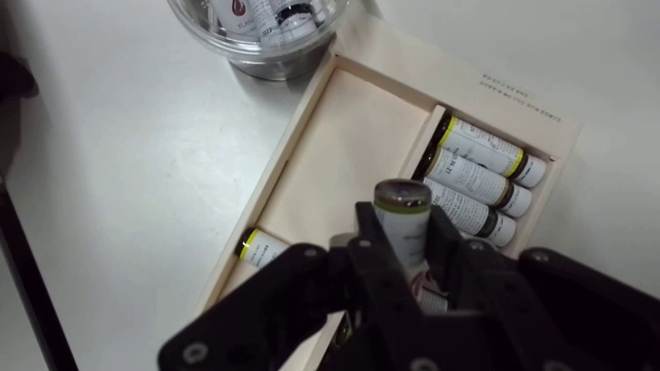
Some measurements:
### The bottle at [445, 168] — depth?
267 mm

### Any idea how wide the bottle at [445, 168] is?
23 mm

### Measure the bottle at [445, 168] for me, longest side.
82 mm

